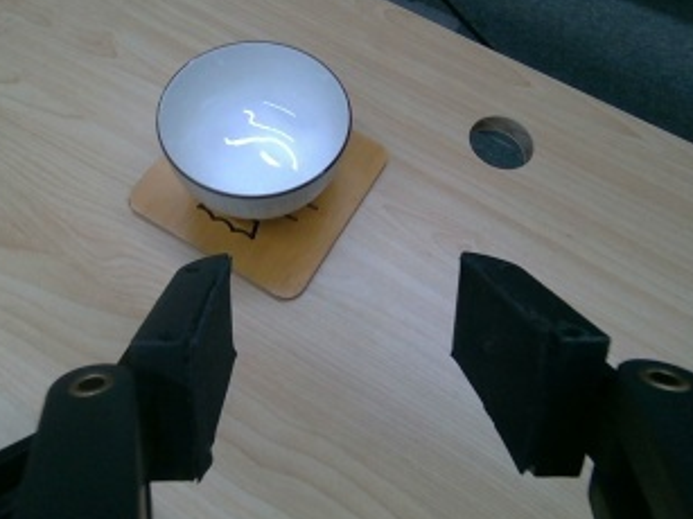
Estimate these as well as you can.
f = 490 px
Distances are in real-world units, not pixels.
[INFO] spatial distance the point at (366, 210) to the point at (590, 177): 175 mm.
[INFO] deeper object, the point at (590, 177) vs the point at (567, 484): The point at (590, 177).
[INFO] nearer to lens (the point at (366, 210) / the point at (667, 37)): The point at (366, 210).
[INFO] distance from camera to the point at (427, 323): 322 mm.
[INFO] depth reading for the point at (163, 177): 338 mm.
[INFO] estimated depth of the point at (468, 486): 287 mm.
